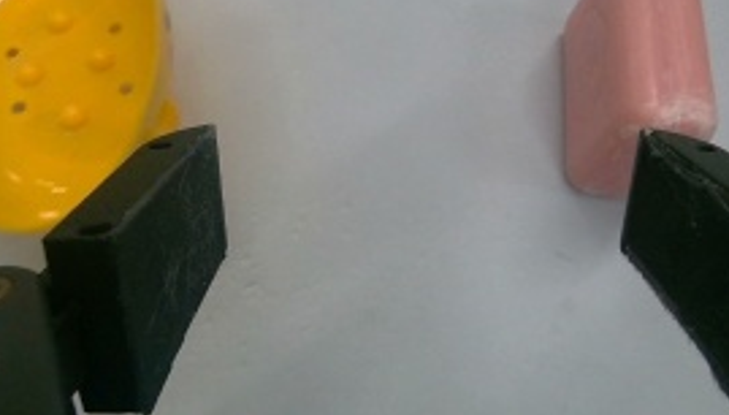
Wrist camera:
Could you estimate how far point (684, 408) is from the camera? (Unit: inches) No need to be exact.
7 in
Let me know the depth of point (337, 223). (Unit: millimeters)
199 mm
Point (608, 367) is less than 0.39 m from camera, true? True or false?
True
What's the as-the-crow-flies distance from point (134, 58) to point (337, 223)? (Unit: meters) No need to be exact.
0.08 m
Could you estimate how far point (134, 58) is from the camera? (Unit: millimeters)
187 mm
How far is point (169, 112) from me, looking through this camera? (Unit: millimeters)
172 mm
